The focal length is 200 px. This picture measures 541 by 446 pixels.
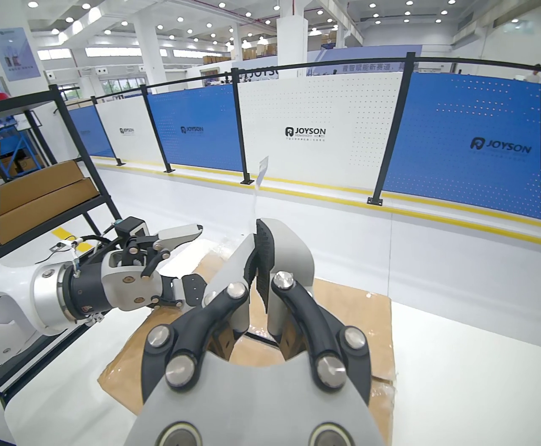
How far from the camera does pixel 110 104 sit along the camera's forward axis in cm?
272.8

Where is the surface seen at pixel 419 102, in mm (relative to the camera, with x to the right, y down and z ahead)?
(1186, -948, 1495)

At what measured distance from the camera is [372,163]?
6.182ft

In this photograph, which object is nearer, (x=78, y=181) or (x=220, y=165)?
(x=78, y=181)

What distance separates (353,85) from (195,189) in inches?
73.80

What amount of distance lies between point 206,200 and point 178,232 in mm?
1991

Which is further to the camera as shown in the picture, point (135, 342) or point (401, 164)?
point (401, 164)

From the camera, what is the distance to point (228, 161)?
246.0cm

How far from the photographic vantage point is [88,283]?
214 mm

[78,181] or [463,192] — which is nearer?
[78,181]

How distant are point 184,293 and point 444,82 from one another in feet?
6.871

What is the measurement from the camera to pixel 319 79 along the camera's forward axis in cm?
169.1

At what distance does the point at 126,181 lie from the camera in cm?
272.2

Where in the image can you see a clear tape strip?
(256,186)

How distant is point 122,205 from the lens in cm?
212.8

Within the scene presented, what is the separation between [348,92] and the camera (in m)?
1.663

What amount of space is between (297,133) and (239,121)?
0.637 metres

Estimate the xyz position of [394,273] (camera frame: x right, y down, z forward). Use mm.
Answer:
(805, 310, 1280)
